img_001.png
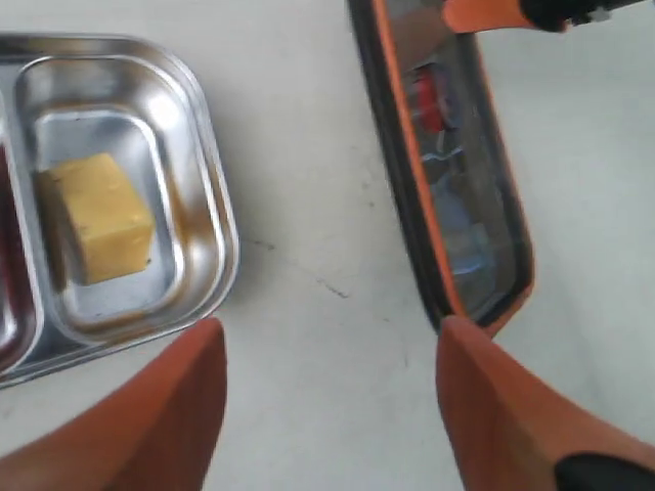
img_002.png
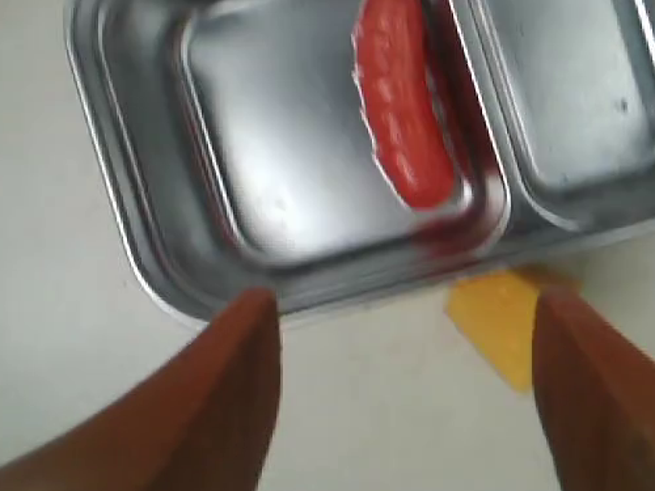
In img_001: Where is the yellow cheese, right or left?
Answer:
Left.
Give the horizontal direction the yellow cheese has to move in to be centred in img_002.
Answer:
Left.
